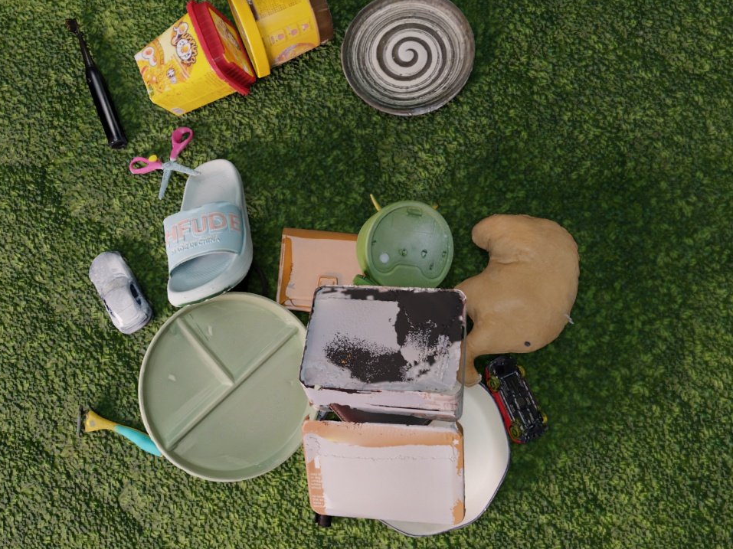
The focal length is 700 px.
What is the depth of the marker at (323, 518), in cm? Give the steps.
Opposite edges: (327, 411), (325, 528)
Real span across the view ≈ 14.6 cm
Apparent span = √((327 − 325)² + (528 − 411)²) = 117 px
Depth = focal length × real span / apparent span = 700 × 14.6 / 117 = 87.4 cm
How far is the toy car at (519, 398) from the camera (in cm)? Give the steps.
Opposite edges: (493, 358), (534, 439)
Real span across the view ≈ 11.0 cm
Apparent span = √((534 − 493)² + (439 − 358)²) = 91 px
Depth = focal length × real span / apparent span = 700 × 11.0 / 91 = 84.6 cm
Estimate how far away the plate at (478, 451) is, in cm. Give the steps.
Opposite edges: (491, 395), (403, 535)
Real span across the view ≈ 20.2 cm
Apparent span = √((491 − 403)² + (535 − 395)²) = 165 px
Depth = focal length × real span / apparent span = 700 × 20.2 / 165 = 85.7 cm
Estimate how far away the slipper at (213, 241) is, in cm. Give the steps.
Opposite edges: (204, 162), (212, 296)
Real span across the view ≈ 16.8 cm
Apparent span = √((212 − 204)² + (296 − 162)²) = 134 px
Depth = focal length × real span / apparent span = 700 × 16.8 / 134 = 87.8 cm
